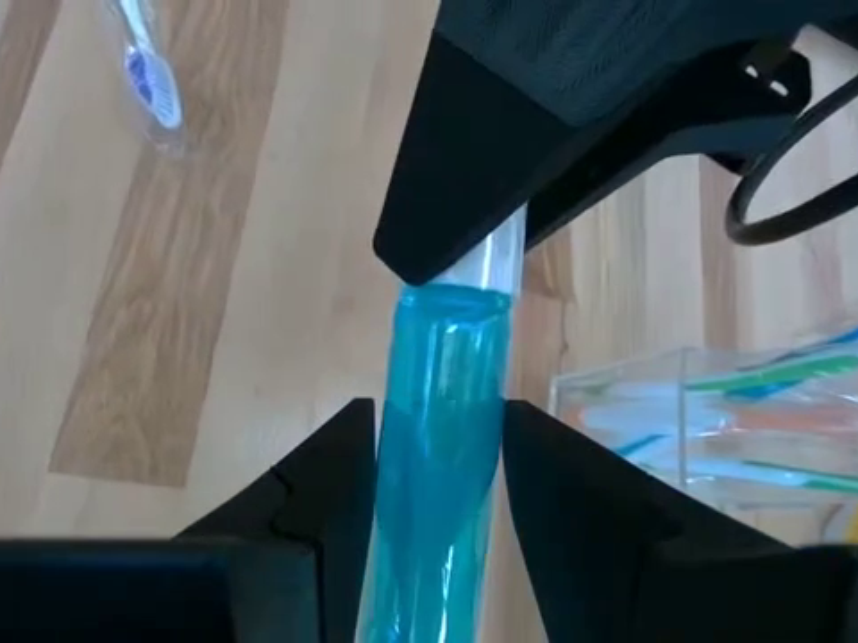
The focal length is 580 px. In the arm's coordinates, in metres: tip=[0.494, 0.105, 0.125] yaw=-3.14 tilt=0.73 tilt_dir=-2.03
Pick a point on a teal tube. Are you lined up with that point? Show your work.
Teal tube: at (442, 427)
Spot straight below the gripper: (439, 421)
Error right in the image: about -0.005 m
Error up in the image: about -0.003 m
Image right, in the arm's axes = (cos(yaw), sin(yaw)) = (cos(-3.14), sin(-3.14)) = (-1.000, -0.002)
Image up, in the arm's axes = (-sin(yaw), cos(yaw)) = (0.002, -1.000)
Move = error right * image right + error up * image up = -0.005 * (-1.000, -0.002) + (-0.003) * (0.002, -1.000) = (0.005, 0.003) m
New position = tip + move = (0.494, 0.105) + (0.005, 0.003) = (0.499, 0.108) m
Length of the move = sqrt(0.005^2 + 0.003^2) = 0.006 m
Lined up (within 0.02 m)? 0.006 < 0.02, so yes
